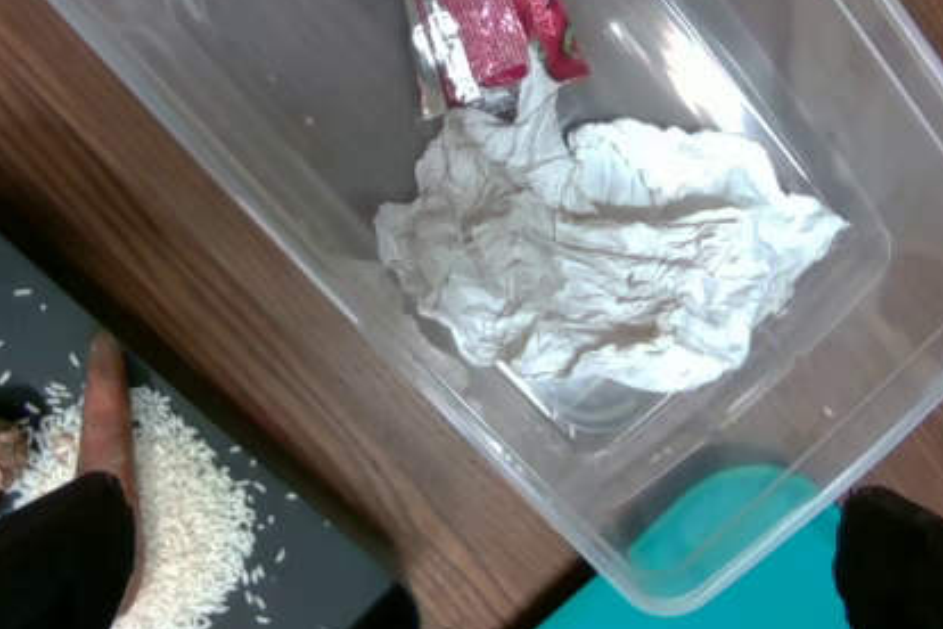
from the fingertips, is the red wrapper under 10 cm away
No.

